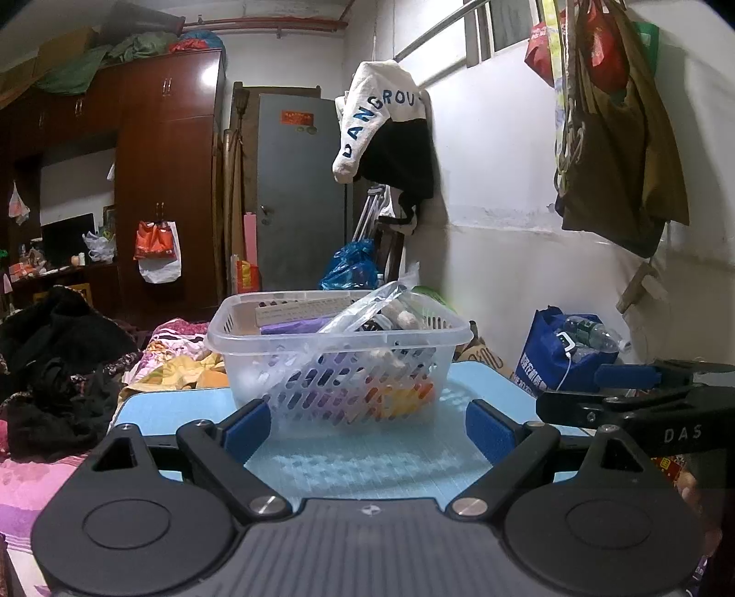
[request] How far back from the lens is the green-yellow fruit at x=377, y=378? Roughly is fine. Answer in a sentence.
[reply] The camera can't see the green-yellow fruit from here.
